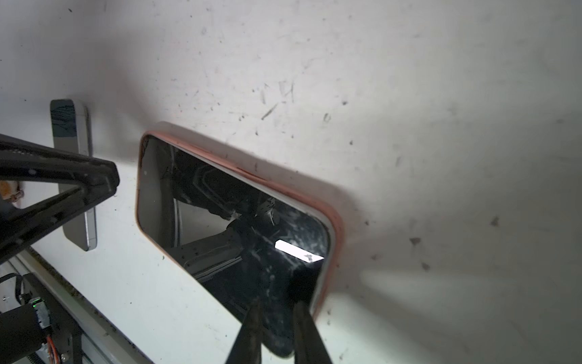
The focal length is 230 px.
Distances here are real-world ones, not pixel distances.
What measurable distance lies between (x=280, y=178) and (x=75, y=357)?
0.370 m

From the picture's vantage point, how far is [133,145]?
6.90 inches

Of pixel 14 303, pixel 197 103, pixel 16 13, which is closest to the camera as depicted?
pixel 197 103

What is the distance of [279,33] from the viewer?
4.20 inches

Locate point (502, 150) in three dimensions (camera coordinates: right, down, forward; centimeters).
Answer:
(6.7, -0.9, 7.7)

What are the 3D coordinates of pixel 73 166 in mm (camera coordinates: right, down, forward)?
(-112, -7, 110)

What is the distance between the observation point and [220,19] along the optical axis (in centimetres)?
12.2

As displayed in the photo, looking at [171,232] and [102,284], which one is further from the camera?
[102,284]

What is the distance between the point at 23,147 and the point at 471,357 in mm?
223

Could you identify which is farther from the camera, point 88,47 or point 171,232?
point 88,47

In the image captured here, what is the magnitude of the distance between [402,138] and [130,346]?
33.0cm

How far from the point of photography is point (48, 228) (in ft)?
0.360

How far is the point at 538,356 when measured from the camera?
7.9 cm

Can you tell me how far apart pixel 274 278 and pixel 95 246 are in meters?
0.234

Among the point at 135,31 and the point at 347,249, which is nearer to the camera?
the point at 347,249

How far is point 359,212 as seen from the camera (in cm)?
10.0

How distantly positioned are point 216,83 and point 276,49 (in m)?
0.041

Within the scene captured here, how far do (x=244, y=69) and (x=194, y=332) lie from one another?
17.2 cm

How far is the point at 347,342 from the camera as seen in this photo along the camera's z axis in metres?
0.110

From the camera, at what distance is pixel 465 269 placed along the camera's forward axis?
86mm

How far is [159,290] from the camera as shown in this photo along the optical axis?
0.180 m

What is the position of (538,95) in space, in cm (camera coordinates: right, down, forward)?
(7.3, -2.4, 7.2)

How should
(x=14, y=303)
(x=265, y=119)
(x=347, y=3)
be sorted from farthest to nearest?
(x=14, y=303)
(x=265, y=119)
(x=347, y=3)
